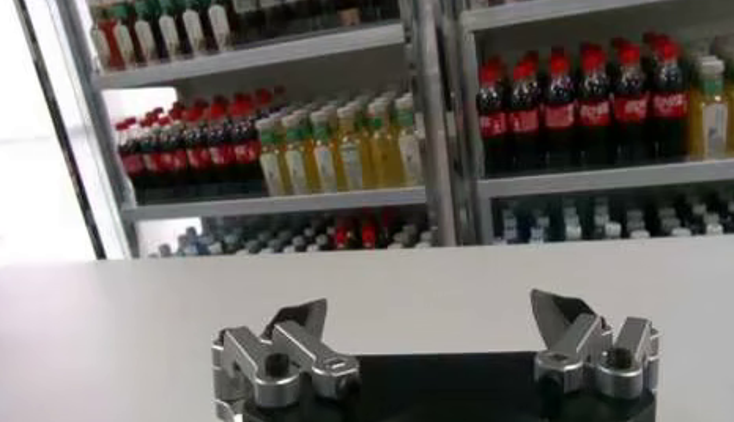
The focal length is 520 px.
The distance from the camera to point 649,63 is 1000 mm.
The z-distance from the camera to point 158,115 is 1509 mm.
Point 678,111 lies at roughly 967 mm from the camera.
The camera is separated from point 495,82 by 1087 mm.
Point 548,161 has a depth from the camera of 1097 mm.
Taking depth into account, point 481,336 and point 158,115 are 1307 mm apart.
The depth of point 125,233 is 2377 mm.
